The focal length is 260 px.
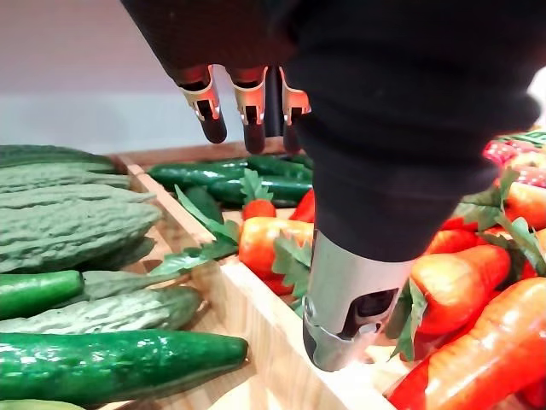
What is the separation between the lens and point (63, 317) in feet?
0.546

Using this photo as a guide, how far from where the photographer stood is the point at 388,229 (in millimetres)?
68

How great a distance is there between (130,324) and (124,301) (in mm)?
18

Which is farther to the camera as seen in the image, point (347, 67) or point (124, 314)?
point (124, 314)

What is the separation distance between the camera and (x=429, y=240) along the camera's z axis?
0.072 m

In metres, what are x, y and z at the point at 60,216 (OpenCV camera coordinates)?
(-0.176, 0.003, 0.207)

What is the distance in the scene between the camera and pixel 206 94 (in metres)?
0.144

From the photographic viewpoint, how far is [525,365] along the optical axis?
0.140 m

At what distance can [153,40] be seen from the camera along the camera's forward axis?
0.260ft

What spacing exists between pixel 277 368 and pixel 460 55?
0.601ft

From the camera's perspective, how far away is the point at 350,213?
6.9cm

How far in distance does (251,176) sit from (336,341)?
1.032 ft

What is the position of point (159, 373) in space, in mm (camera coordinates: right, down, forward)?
(-72, 96, 154)

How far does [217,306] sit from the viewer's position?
0.222 metres

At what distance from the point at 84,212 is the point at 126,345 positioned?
12.6 centimetres

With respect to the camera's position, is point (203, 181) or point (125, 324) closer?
point (125, 324)

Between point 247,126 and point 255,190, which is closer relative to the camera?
point 247,126
